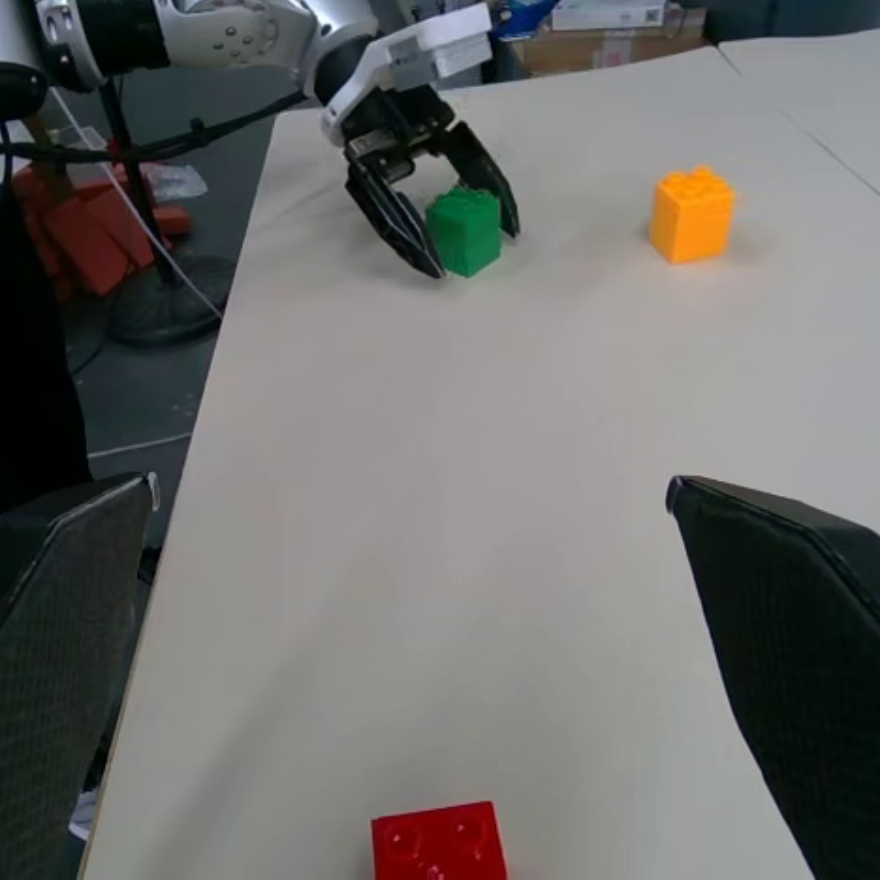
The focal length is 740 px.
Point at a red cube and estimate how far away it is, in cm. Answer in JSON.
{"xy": [440, 847], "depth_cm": 18.1}
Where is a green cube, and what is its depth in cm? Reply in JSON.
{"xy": [463, 230], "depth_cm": 40.7}
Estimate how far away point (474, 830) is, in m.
0.18
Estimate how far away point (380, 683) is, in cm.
24.6
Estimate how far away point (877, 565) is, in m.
0.07
